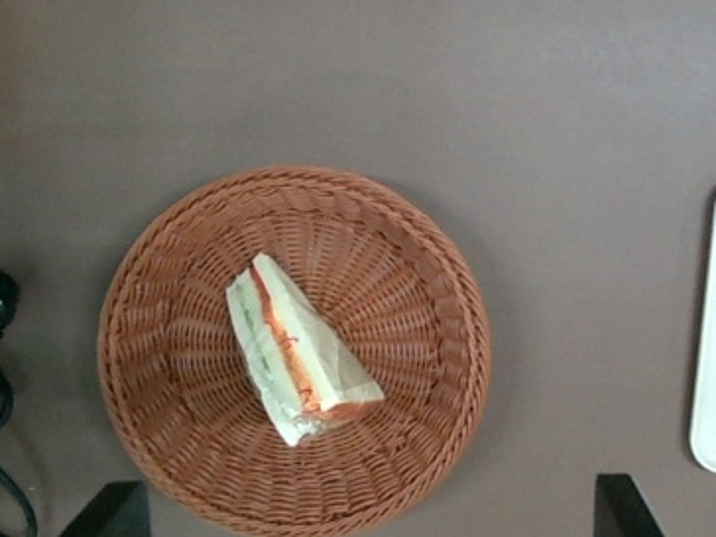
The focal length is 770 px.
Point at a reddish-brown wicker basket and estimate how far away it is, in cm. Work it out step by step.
Position in the image: (380, 272)
Opposite edges: (99, 354), (488, 354)
Apparent size = 488 - 99 = 389 px
Real size ≈ 29.2 cm
Depth = focal length × real size / apparent size = 770 × 29.2 / 389 = 57.8 cm
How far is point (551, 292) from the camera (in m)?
0.641
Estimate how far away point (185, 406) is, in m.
0.616
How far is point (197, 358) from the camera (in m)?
0.612
